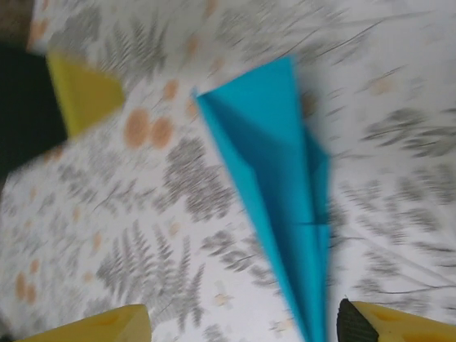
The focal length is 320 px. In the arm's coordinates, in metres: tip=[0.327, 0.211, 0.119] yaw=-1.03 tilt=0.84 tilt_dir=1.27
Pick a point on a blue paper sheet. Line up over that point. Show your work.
Blue paper sheet: at (276, 163)
Going straight down, the gripper lands at: (360, 279)
Gap right in the image ≈ -0.038 m
Gap up in the image ≈ 0.069 m
Image right, in the arm's axes = (cos(yaw), sin(yaw)) = (cos(-1.03), sin(-1.03)) = (0.515, -0.857)
Image up, in the arm's axes = (-sin(yaw), cos(yaw)) = (0.857, 0.515)
Move = gap right * image right + gap up * image up = -0.038 * (0.515, -0.857) + 0.069 * (0.857, 0.515) = (0.040, 0.068) m
Target = tip + move = (0.327, 0.211) + (0.040, 0.068) = (0.367, 0.279) m
Length of the move = sqrt(0.040^2 + 0.068^2) = 0.079 m
Lined up before moving (within 0.02 m)? 0.079 >= 0.02, so no
